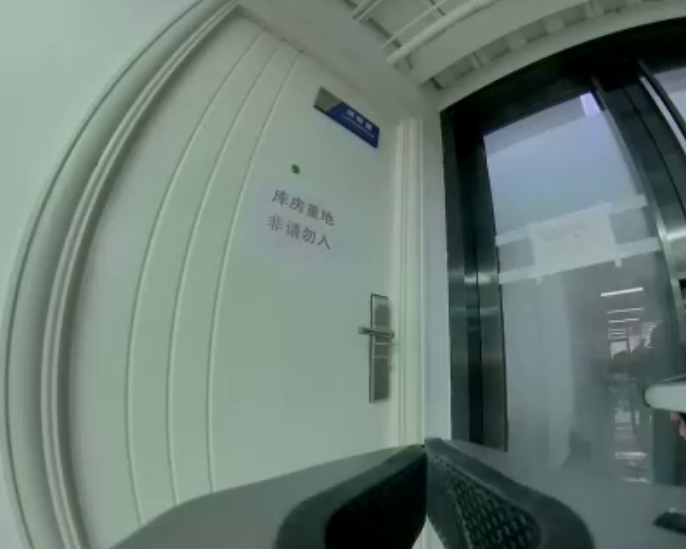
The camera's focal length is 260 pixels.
<question>How far does the camera sit from the spot at (340, 321)?</question>
<answer>74.6 centimeters</answer>
<question>In this picture, how far from the camera is the spot at (494, 127)?</question>
<answer>124.0 centimeters</answer>
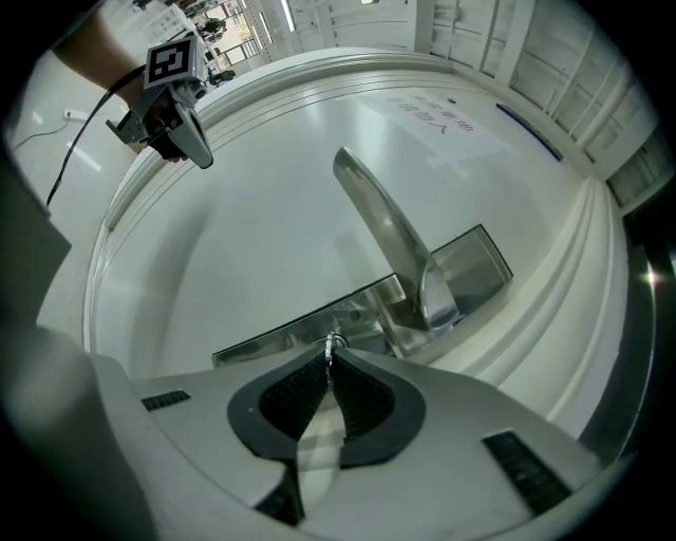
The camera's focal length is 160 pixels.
<question>How far does the camera sit from the spot at (263, 335)?</question>
<answer>14.2 centimeters</answer>
<question>In this picture, how far from the camera is the spot at (390, 206)?</question>
<answer>8.5 centimeters</answer>
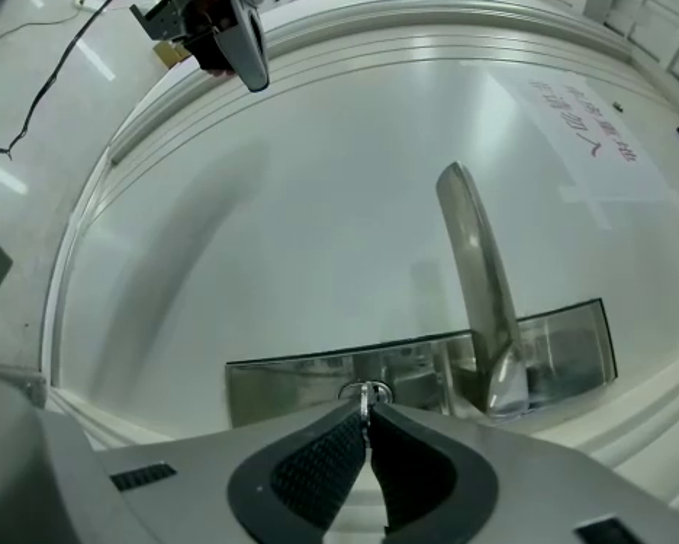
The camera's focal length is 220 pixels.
<question>How far does the camera sit from the spot at (305, 227)?</question>
<answer>21.2 centimeters</answer>
<question>In this picture, how far from the camera is the spot at (518, 196)?</question>
<answer>16.0 centimeters</answer>
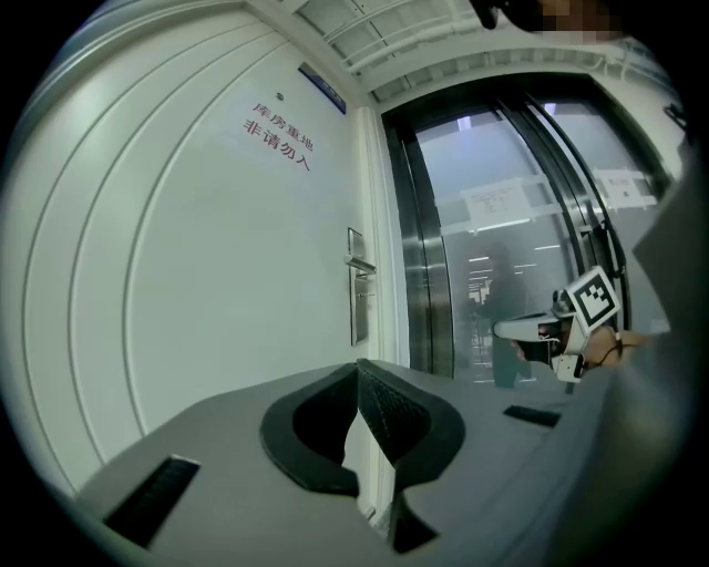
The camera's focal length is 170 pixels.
<question>How far does the camera sit from the spot at (305, 137)?</question>
<answer>36.7 centimeters</answer>
<question>In this picture, how far from the camera is the spot at (222, 251)?</question>
<answer>20.5 centimeters</answer>
